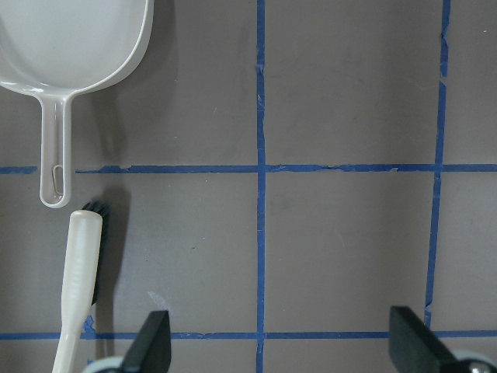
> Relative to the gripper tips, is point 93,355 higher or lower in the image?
Point 93,355 is lower in the image.
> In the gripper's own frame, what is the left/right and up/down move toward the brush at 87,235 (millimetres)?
Move the gripper 212 millimetres left and 33 millimetres down.
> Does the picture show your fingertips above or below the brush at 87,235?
The fingertips appear below the brush at 87,235 in the picture.
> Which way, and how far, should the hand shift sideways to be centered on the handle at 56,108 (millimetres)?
My estimate is 230 millimetres left.
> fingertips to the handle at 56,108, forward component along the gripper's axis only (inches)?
Approximately 10.2 inches.
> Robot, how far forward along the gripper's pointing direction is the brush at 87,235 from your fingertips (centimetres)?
About 27.9 centimetres.
